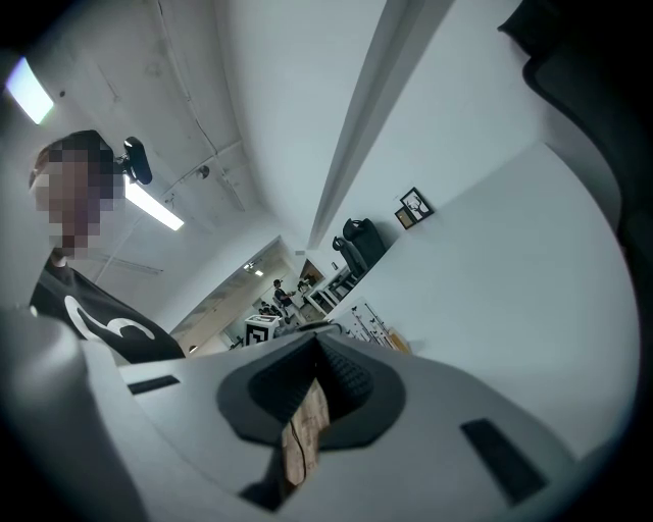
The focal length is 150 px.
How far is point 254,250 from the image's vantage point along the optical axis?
2.908 metres

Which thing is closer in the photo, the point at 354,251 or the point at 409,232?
the point at 409,232

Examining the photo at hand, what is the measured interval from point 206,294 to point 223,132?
2.717m

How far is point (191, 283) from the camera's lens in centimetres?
248.6

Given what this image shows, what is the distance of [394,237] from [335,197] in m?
0.665

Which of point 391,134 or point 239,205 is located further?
point 239,205

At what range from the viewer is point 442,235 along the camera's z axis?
488 millimetres

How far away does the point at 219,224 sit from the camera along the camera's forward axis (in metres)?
2.846

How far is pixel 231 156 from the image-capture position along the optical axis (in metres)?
1.754

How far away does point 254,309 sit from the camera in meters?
3.844

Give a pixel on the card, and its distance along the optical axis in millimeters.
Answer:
[364,320], 267 millimeters

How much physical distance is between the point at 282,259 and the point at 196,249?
7.144ft

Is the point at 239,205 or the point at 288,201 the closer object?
the point at 288,201

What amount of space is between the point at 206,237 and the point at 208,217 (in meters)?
0.443

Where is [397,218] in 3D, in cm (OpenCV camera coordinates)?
(54.3, -31.2, 105.9)

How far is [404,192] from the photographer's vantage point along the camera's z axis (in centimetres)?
86.8

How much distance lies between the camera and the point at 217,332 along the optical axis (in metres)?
3.558

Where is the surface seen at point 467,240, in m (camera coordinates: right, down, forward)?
(0.386, -0.056, 0.325)
